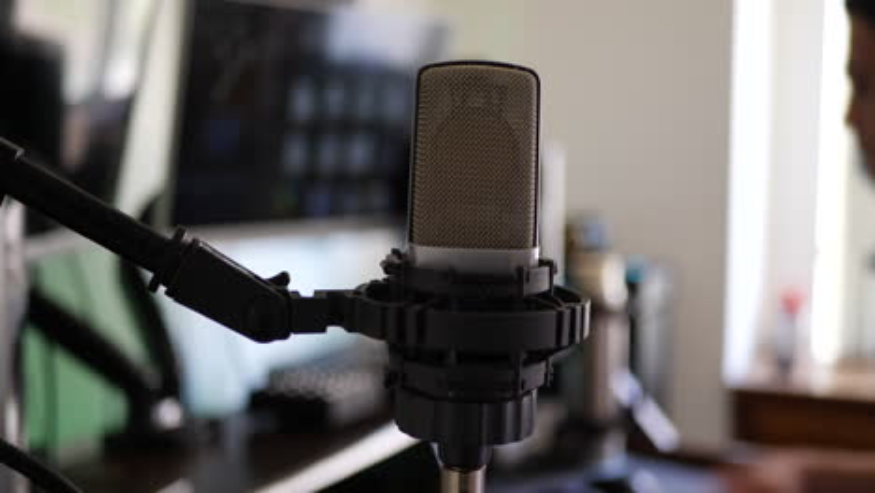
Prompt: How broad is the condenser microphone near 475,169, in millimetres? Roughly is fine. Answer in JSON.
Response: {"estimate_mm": 51}

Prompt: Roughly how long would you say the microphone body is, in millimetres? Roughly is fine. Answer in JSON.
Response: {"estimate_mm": 166}

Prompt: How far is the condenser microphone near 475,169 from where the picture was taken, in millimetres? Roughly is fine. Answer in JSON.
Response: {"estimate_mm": 584}

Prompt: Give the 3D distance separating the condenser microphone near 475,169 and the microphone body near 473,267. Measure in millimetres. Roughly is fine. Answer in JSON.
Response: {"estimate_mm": 40}

